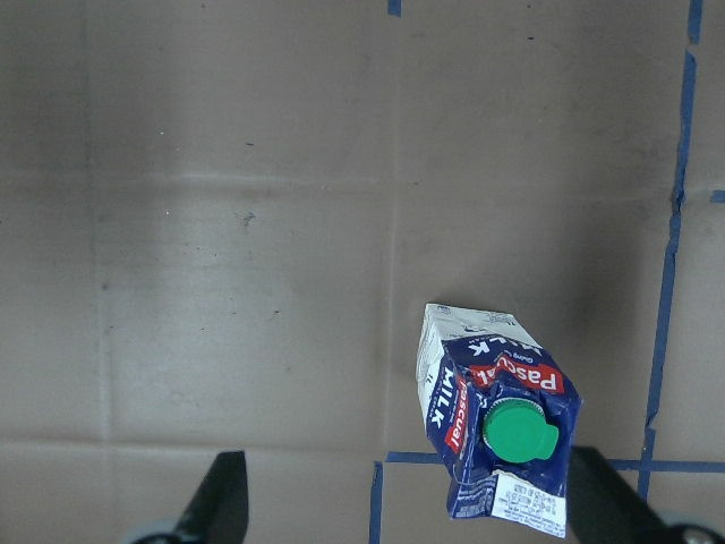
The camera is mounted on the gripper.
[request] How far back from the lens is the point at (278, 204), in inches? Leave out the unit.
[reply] 17
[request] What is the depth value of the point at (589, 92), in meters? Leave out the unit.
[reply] 0.42
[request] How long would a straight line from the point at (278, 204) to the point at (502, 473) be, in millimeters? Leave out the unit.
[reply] 272
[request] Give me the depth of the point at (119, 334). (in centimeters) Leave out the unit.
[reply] 46
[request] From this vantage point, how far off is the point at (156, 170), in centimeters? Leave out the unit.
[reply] 44
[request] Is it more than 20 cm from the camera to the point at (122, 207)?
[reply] Yes.
